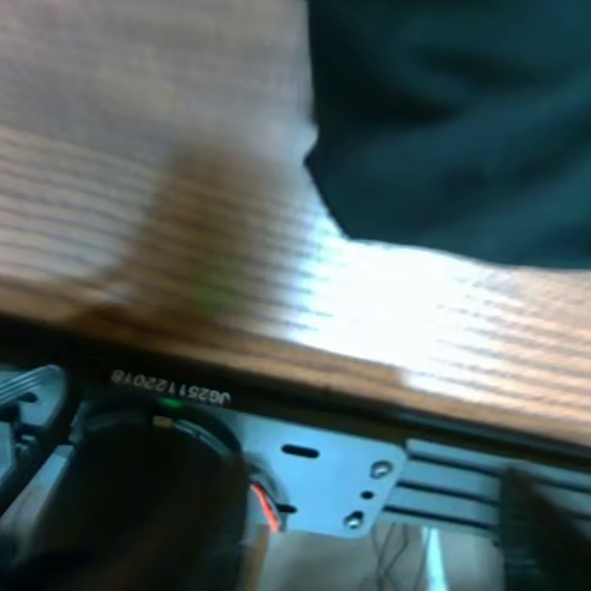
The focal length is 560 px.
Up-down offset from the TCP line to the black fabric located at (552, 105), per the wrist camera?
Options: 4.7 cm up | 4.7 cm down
4.7 cm up

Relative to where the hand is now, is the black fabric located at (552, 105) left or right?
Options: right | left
right

